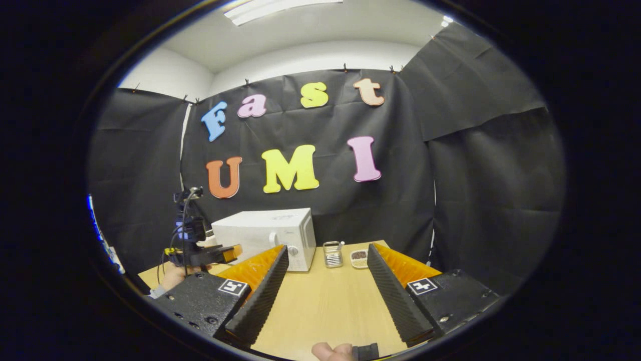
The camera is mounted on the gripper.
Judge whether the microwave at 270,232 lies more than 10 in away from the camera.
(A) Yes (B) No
(A) Yes
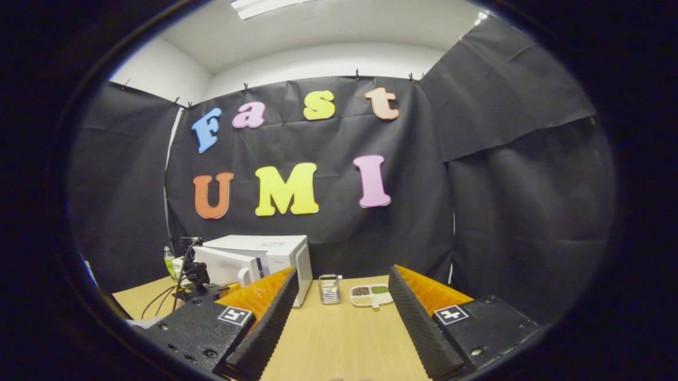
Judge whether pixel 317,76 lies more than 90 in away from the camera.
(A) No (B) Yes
(A) No
